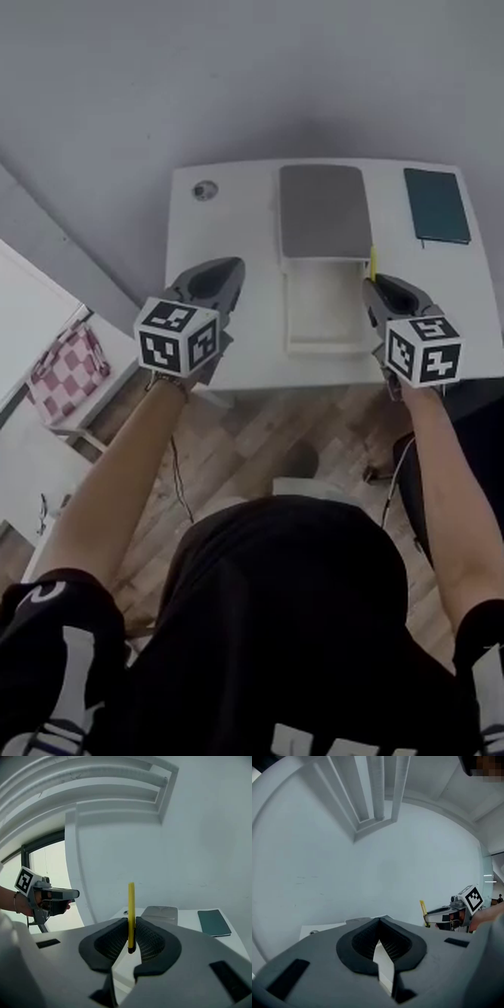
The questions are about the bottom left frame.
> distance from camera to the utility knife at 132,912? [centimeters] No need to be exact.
I'd estimate 11 centimeters.
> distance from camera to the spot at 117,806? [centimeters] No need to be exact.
I'd estimate 65 centimeters.
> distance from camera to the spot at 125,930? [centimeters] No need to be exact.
I'd estimate 10 centimeters.
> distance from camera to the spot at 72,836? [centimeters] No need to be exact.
I'd estimate 57 centimeters.
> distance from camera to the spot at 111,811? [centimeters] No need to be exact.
I'd estimate 64 centimeters.
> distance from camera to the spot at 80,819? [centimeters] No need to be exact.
I'd estimate 59 centimeters.
